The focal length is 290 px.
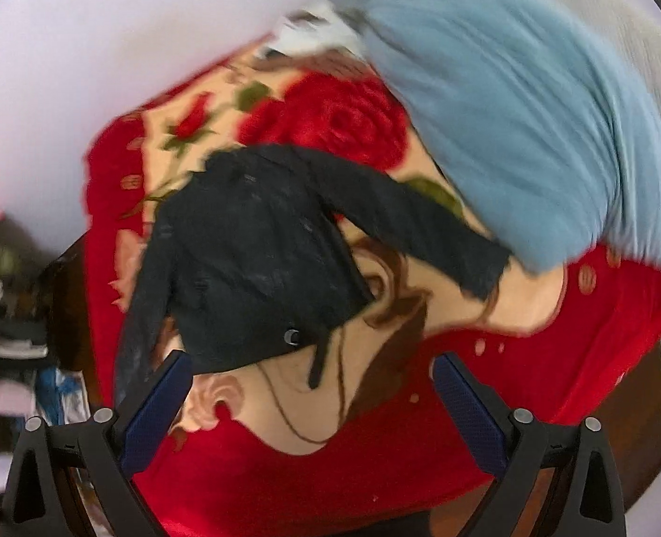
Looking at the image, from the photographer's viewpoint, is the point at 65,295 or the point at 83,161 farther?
the point at 65,295

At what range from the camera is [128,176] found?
0.71 metres

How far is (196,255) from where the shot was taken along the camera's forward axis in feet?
1.88

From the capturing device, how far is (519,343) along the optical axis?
1.408 feet

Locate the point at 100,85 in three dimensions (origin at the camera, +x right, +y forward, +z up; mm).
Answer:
(-834, 652, 688)

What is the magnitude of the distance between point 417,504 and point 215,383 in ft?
1.47

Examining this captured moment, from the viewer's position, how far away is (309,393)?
0.47 meters

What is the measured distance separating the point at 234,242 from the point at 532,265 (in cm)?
56.9

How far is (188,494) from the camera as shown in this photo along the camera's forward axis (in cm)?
43.5

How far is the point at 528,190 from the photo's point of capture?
36.5 centimetres

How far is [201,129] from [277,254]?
0.48 m

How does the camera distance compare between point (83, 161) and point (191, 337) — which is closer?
point (191, 337)

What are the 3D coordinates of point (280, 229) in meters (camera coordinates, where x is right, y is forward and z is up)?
(-0.097, 0.555, 0.076)

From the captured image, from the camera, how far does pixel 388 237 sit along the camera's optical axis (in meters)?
0.52

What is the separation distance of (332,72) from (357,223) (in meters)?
0.47

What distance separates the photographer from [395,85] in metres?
0.51

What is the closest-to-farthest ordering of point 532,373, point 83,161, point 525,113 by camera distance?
point 525,113
point 532,373
point 83,161

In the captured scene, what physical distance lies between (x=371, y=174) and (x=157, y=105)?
0.85m

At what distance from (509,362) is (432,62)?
0.53 metres

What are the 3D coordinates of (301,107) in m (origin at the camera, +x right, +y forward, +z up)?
(-0.068, 0.649, 0.405)

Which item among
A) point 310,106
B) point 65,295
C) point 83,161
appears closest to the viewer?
point 310,106

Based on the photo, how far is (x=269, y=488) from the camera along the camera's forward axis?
424 millimetres

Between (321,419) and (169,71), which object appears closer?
(321,419)
